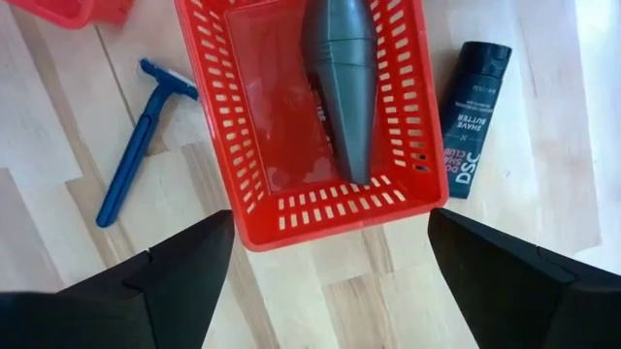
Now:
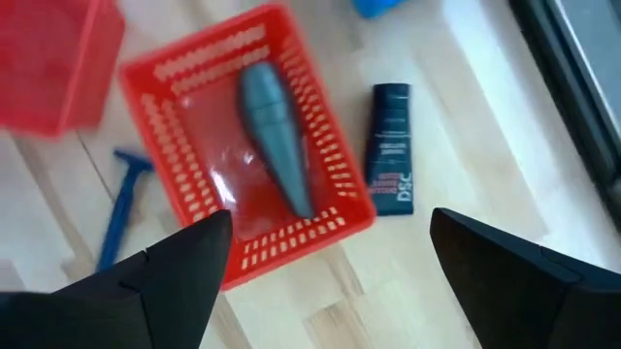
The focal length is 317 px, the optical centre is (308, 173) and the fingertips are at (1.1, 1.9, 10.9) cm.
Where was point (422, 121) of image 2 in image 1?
[504, 97]
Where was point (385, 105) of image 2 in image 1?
[479, 69]
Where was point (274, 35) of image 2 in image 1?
out of view
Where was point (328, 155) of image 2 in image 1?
[397, 116]
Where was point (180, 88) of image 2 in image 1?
out of view
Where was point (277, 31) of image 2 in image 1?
out of view
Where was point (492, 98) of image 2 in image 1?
[589, 84]
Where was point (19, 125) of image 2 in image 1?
[28, 8]
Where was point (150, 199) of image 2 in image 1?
[176, 127]
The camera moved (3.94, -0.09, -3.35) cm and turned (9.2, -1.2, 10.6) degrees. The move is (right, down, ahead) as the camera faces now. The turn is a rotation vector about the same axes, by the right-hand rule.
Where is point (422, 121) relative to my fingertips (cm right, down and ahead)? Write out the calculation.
In image 1: (504, 97)
Lens distortion: small
Corrected for the turn = (504, 97) rotated by (-9.2, 1.2, -10.6) degrees = (494, 114)
Disparity in x = 494 - 422 = 72 px
Pixels from centre = 494 - 308 = 186 px
Depth = (focal length · move right - pixels from centre · move ahead) / disparity = (317 · 3.94 - 186 · (-3.35)) / 72 = (1248.98 - (-623.1)) / 72 = 1872.08 / 72 = 26.0 cm
Right of the camera = (x - centre x) · depth / focal length = (422 - 308) · 26.0 / 317 = 9.4 cm
Down from the camera = (y - centre y) · depth / focal length = (121 - 173) · 26.0 / 317 = -4.3 cm
Offset = (right, down, depth) - fingertips = (9.4, -4.3, 26.0) - (1.1, 1.9, 10.9) = (8.3, -6.2, 15.1) cm
Between the fingers? no
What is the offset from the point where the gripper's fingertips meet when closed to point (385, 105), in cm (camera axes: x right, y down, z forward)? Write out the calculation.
In image 1: (479, 69)
Lens distortion: small
Corrected for the turn = (479, 69) rotated by (-9.2, 1.2, -10.6) degrees = (463, 93)
Disparity in x = 463 - 385 = 78 px
Pixels from centre = 463 - 308 = 155 px
Depth = (focal length · move right - pixels from centre · move ahead) / disparity = (317 · 3.94 - 155 · (-3.35)) / 78 = (1248.98 - (-519.25)) / 78 = 1768.23 / 78 = 22.7 cm
Right of the camera = (x - centre x) · depth / focal length = (385 - 308) · 22.7 / 317 = 5.5 cm
Down from the camera = (y - centre y) · depth / focal length = (105 - 173) · 22.7 / 317 = -4.9 cm
Offset = (right, down, depth) - fingertips = (5.5, -4.9, 22.7) - (1.1, 1.9, 10.9) = (4.4, -6.8, 11.8) cm
Between the fingers? no
